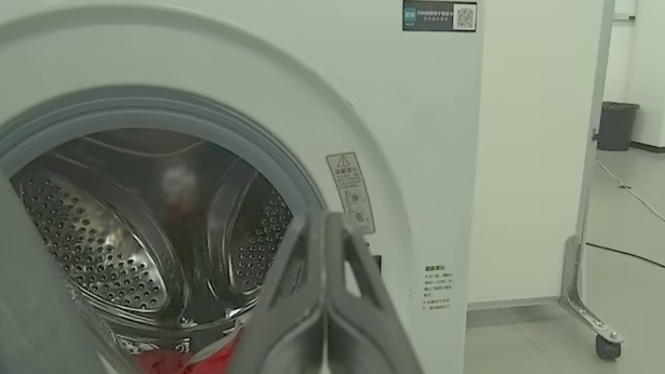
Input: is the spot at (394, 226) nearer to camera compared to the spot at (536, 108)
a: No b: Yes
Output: b
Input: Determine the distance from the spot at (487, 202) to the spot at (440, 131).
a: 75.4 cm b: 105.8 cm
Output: a
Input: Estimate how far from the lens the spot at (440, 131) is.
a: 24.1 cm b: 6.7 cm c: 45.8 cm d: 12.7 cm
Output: c
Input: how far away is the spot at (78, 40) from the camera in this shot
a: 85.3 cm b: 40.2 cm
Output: b
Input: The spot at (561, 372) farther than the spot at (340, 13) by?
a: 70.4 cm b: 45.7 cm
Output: a
